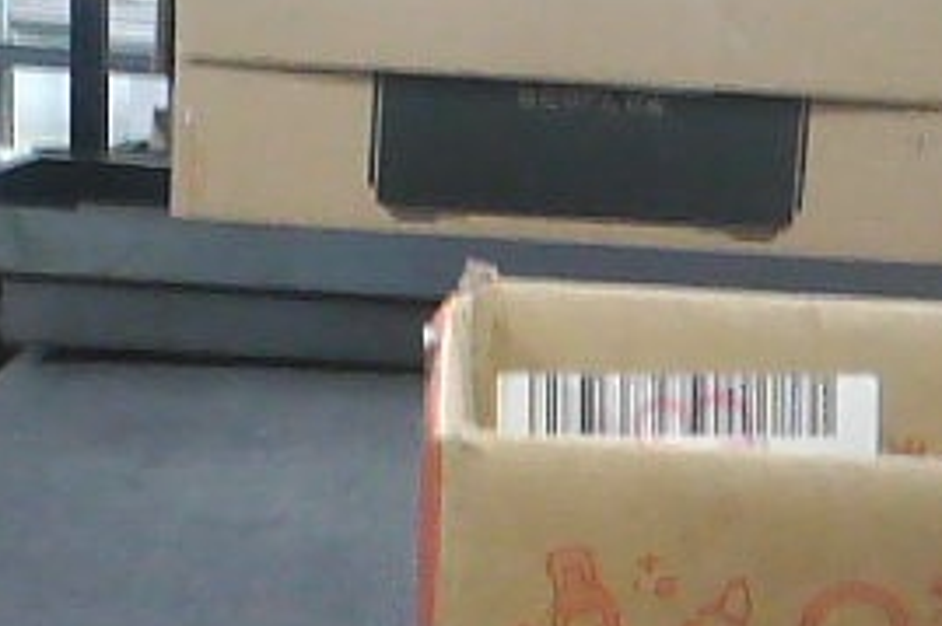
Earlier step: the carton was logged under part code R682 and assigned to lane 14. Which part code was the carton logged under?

Part code R682

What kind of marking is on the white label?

It has a barcode of black vertical stripes, with some faint pinkish-red marks over it.

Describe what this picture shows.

A blurry close view shows an open tan cardboard container with reddish-orange drawings on it, in front of a larger brown box with a dark rectangular panel, beside grey surfaces.

Not the length, the width: how wide is the dark label at (590, 155)? Round it.

Approx. 7 cm.

